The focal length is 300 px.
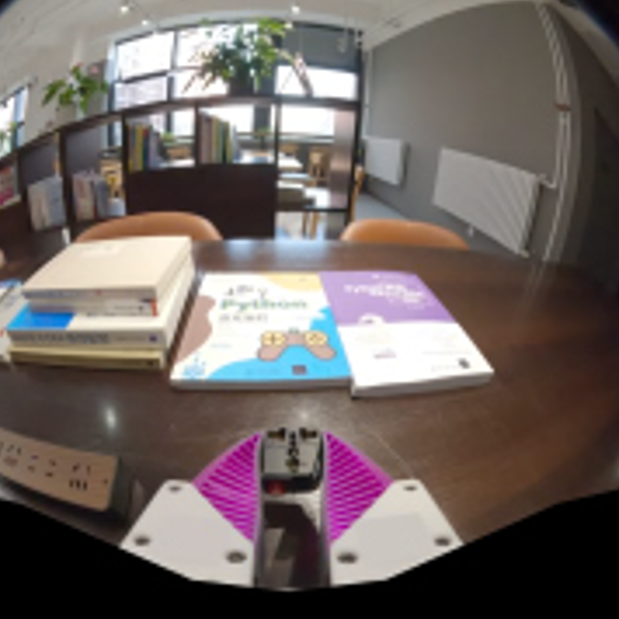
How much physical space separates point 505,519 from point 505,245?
8.801ft

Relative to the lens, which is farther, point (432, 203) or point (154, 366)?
point (432, 203)

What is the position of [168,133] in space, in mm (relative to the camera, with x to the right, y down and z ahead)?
(-2457, -3180, 4351)

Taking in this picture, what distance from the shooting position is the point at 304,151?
15.437 feet

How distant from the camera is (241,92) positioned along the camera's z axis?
3.897ft

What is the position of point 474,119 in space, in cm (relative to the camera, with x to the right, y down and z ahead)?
(176.2, -197.0, 233.1)

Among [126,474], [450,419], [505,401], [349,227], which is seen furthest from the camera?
[349,227]

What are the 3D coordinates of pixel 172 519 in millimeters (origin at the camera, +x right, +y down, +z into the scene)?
(-40, 64, 68)

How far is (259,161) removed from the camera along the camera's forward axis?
1263 mm

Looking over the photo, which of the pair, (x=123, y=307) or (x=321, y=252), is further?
(x=321, y=252)

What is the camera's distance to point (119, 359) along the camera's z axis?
29.7cm

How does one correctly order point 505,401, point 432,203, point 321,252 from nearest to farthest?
point 505,401 → point 321,252 → point 432,203

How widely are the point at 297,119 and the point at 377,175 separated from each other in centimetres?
167.3

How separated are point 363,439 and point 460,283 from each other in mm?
451

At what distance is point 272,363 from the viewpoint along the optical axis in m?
0.327

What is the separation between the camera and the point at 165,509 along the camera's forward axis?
0.238ft

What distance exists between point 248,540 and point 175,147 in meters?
5.501

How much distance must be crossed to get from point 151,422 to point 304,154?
17.285ft

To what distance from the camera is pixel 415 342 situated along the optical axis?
0.375 metres

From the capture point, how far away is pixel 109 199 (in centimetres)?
140.1

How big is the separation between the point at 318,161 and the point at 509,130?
8.368ft

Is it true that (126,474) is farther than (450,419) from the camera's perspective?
No

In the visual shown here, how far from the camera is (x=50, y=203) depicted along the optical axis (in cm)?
123.9
